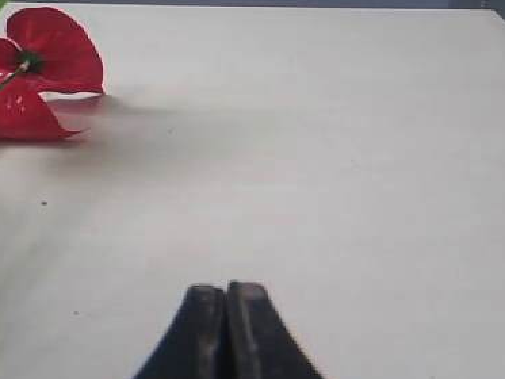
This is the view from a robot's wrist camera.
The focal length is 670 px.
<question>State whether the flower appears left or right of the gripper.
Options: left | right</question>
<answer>left</answer>
